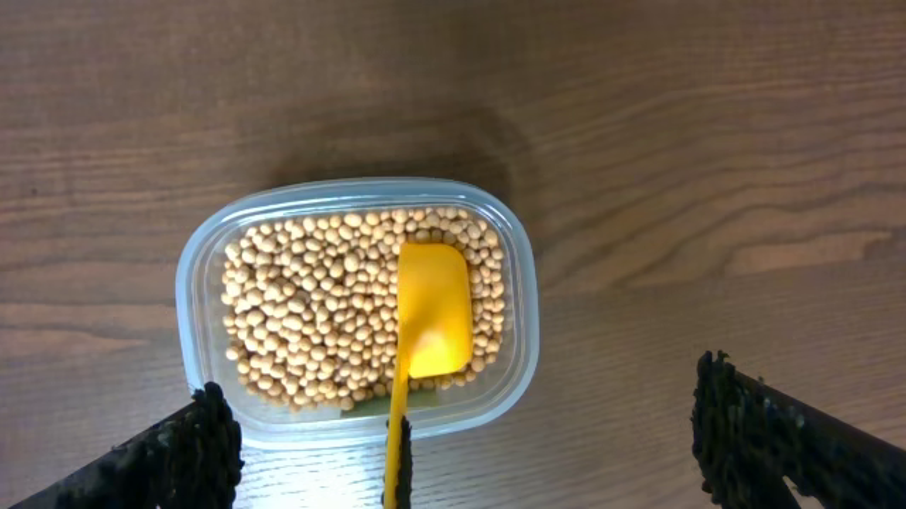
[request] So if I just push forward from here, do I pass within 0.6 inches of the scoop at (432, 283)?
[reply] No.
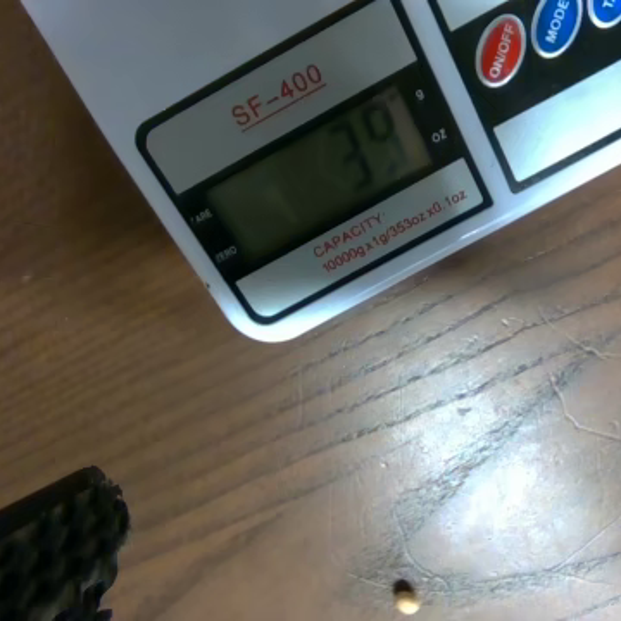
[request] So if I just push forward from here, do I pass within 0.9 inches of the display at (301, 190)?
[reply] No.
